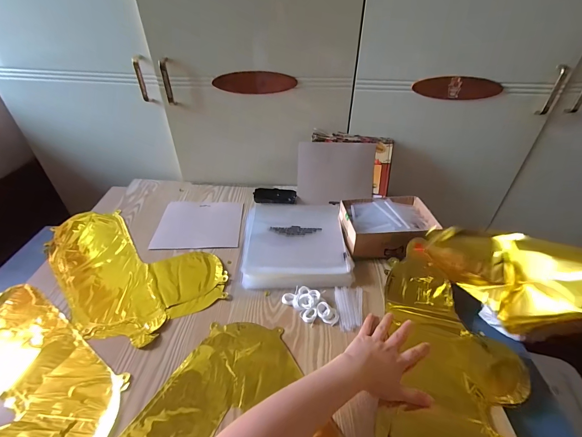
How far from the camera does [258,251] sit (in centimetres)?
59.6

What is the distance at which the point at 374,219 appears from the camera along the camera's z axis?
24.39 inches

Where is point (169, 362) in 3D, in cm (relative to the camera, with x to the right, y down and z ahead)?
(-18.7, 22.0, 44.8)

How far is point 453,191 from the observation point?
784 millimetres

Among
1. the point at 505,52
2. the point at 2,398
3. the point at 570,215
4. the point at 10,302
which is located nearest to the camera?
the point at 2,398

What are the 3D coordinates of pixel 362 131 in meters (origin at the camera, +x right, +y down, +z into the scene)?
(0.185, -0.224, 0.751)

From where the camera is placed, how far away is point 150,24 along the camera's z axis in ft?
2.087

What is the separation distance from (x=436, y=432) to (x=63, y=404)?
0.504 metres

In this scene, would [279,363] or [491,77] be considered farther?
[491,77]

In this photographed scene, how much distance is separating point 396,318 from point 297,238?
0.823 feet

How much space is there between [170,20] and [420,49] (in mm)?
555

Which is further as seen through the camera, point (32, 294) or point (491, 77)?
point (491, 77)

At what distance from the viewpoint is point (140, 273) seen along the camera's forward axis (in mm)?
591

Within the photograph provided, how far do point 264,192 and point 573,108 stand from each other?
750 millimetres

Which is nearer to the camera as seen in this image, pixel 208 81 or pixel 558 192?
pixel 208 81

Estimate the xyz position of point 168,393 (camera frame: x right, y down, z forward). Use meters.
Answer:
(-0.173, 0.248, 0.413)

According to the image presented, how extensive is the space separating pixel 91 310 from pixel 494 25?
944 mm

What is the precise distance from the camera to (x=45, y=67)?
3.546ft

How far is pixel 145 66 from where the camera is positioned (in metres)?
0.708

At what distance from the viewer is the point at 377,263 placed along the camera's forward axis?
609mm

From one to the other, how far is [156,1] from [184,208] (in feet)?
1.495

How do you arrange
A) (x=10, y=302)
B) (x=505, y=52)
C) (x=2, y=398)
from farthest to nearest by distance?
(x=505, y=52) → (x=10, y=302) → (x=2, y=398)

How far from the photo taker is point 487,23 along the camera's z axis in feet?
1.921
